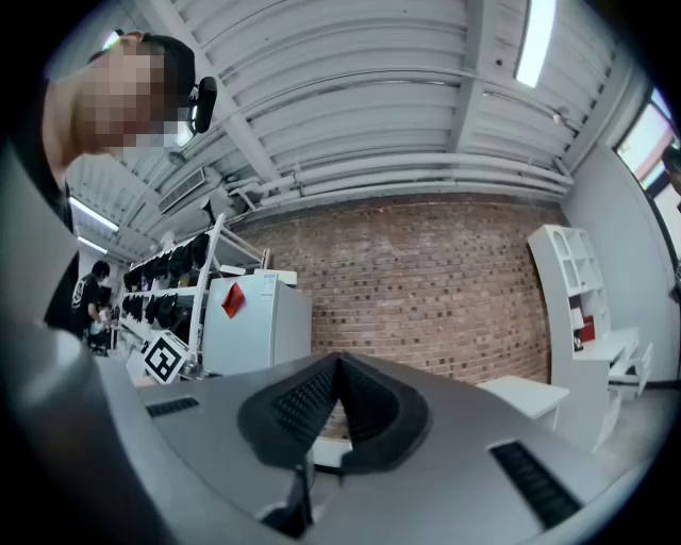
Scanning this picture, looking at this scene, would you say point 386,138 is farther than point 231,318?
Yes

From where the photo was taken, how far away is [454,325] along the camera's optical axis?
40.56 inches

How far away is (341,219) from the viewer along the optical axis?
4.994 feet

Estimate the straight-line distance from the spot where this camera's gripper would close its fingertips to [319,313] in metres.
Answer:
1.206

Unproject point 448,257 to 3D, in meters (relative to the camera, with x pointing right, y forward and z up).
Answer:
(0.872, 1.198, 0.141)

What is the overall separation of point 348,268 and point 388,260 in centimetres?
34.4

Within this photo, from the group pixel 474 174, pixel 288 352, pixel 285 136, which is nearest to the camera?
pixel 288 352

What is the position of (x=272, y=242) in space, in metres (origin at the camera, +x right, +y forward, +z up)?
(-0.762, 1.612, 0.340)

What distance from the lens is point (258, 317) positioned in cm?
69.4

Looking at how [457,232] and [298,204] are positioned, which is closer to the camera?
[457,232]

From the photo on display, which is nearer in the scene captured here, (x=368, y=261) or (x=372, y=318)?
(x=372, y=318)

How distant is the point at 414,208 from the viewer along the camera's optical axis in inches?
55.49

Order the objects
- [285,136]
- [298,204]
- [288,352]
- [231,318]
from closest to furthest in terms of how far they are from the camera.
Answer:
[231,318] → [288,352] → [285,136] → [298,204]

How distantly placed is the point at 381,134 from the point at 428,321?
1708 mm

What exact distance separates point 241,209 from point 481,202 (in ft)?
8.928

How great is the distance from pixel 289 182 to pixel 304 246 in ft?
1.999

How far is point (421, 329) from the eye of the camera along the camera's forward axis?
1075 millimetres

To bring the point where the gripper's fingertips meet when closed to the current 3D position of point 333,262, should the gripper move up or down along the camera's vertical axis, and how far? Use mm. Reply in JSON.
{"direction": "up", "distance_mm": 154}

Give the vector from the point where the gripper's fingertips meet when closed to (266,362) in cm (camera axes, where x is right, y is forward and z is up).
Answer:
(-34.0, 51.5, -34.2)

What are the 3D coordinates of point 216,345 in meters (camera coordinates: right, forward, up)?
(-0.683, 0.681, -0.383)

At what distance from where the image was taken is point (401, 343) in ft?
3.527

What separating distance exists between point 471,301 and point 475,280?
0.182 metres

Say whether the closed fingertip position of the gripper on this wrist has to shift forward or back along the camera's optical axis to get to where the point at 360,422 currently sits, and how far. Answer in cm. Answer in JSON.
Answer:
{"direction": "back", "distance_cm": 2.7}

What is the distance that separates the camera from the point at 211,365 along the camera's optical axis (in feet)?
2.130

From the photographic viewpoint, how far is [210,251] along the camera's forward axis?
2.801 ft

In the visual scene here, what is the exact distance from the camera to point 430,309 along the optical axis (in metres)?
1.108

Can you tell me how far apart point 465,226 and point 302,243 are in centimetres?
156.2
